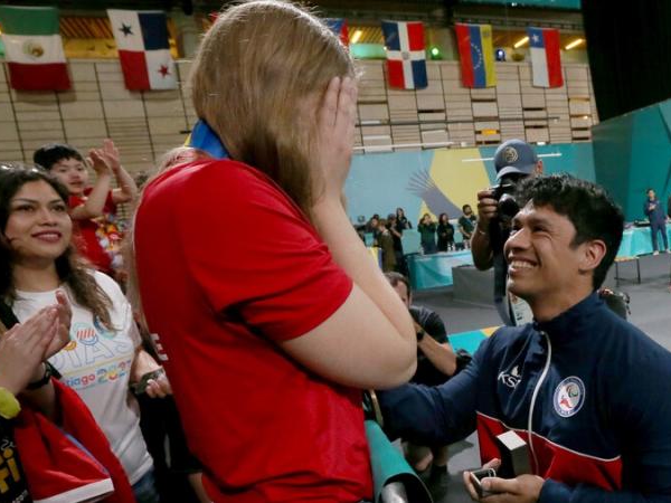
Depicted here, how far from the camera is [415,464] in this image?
278cm

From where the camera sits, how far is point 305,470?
1.96ft

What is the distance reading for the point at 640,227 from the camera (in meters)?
10.9

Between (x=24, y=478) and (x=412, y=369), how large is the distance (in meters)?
1.03

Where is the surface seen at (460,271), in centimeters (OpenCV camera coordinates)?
(213, 33, 806)

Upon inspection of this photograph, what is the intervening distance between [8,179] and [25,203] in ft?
0.31

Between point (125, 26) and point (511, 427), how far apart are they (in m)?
12.7

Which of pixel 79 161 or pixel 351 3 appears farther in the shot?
pixel 351 3

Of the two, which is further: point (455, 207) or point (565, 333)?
point (455, 207)

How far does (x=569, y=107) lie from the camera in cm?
1606

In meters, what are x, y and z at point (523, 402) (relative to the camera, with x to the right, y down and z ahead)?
(0.49, 0.39, 1.21)

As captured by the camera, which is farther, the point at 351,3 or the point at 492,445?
the point at 351,3

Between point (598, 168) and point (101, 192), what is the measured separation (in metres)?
16.9

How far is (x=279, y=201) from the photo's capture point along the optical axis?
561 mm

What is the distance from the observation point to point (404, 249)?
11134mm

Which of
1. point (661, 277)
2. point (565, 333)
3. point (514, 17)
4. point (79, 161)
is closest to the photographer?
point (565, 333)

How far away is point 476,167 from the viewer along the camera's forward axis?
14209 mm

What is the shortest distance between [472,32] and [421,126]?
298 cm

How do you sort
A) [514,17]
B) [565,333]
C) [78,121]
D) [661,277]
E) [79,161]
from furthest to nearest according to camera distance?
1. [514,17]
2. [78,121]
3. [661,277]
4. [79,161]
5. [565,333]

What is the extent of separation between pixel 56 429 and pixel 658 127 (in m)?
16.4

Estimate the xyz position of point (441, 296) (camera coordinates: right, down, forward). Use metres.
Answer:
(1.92, 0.82, 8.60)

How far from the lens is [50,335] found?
3.50 feet

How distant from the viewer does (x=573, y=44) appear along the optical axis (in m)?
16.8
